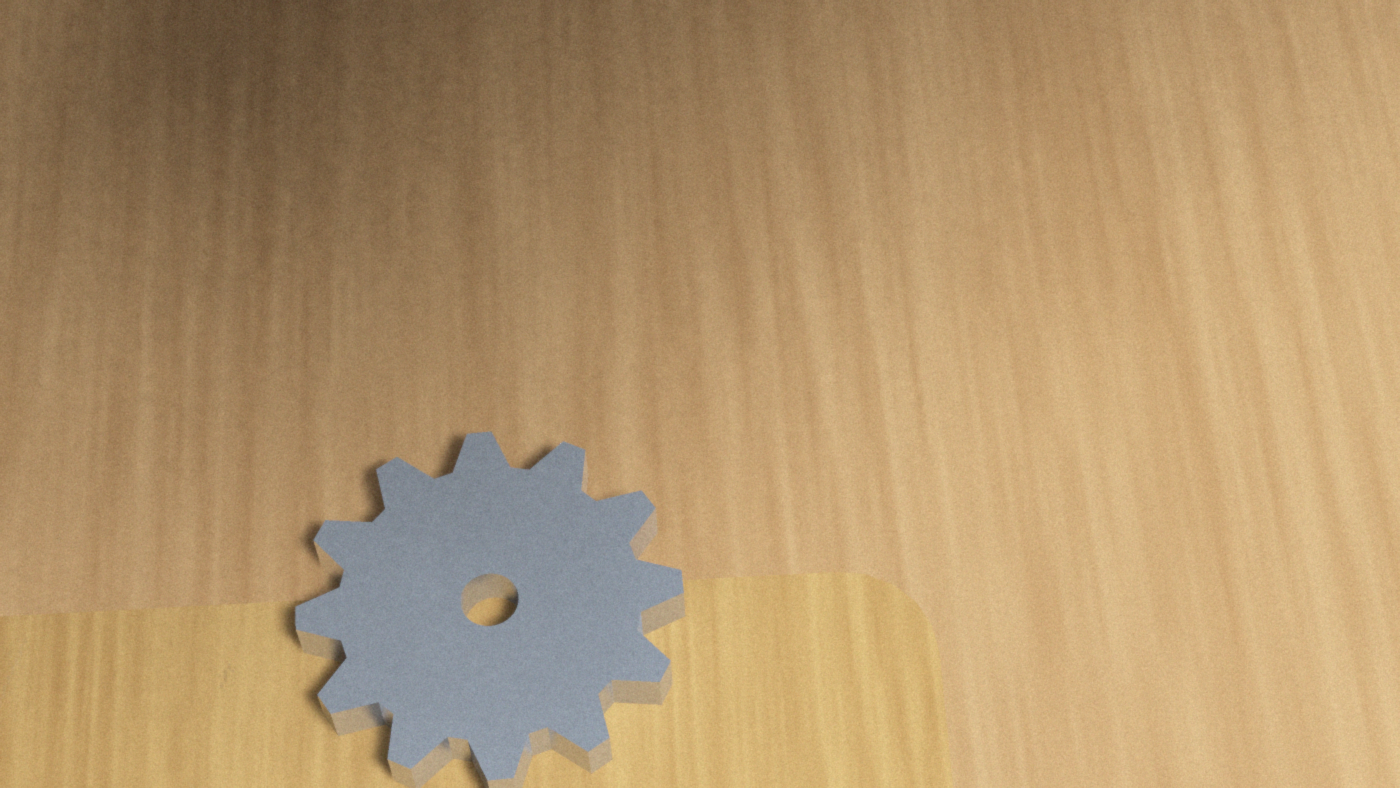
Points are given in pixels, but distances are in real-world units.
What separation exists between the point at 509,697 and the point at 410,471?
0.120 ft

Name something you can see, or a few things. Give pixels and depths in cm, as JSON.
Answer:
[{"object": "gear", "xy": [512, 663], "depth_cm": 35.6}]

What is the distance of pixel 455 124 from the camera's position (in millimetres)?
410

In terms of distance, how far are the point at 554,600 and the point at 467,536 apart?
0.015m

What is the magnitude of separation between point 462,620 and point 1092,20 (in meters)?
0.138

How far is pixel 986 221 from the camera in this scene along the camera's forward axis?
39.9cm

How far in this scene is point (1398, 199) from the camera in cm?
39.9

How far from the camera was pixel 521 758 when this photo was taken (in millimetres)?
350

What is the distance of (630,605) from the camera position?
360 mm

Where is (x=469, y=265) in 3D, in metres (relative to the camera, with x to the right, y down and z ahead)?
(-0.033, -0.019, 0.397)

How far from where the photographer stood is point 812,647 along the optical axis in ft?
1.194

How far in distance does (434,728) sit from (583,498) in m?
0.038

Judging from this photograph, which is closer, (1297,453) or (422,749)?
(422,749)

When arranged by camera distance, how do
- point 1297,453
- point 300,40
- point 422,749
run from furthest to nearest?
point 300,40 > point 1297,453 > point 422,749

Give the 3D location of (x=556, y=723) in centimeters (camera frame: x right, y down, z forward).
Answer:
(-1.8, 4.2, 35.2)

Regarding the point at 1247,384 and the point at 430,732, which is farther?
the point at 1247,384

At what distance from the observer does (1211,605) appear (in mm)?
366

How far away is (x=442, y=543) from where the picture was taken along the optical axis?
14.38 inches
